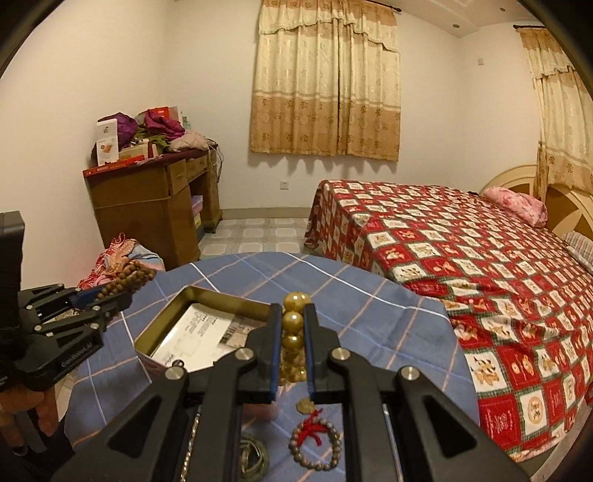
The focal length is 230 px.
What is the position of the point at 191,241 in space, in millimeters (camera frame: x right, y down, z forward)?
(-650, -75, 1413)

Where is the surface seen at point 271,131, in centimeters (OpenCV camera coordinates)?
(-16.9, -112.9, 190.4)

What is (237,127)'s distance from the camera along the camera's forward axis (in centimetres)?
190.3

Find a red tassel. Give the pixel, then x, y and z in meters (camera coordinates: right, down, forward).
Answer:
[313, 427], at (0.026, 0.190, 0.193)

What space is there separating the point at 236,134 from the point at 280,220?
3.262ft

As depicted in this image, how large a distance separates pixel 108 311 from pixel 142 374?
15.2 cm

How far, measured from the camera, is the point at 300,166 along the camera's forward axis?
2155mm

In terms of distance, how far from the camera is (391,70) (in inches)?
62.00

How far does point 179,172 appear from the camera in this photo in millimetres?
1128

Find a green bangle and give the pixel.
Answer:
[254,458]

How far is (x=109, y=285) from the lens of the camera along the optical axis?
17.1cm

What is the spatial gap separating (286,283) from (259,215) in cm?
201.4

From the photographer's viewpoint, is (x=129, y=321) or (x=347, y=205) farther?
(x=347, y=205)

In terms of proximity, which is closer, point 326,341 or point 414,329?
point 326,341

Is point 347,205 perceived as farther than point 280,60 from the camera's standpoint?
No

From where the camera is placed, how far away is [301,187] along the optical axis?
2271 mm

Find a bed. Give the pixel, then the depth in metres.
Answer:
(463, 237), 0.649 metres

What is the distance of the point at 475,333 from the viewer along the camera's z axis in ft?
0.922

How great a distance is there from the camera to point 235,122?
187.5 centimetres

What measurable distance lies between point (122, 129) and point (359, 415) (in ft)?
5.098
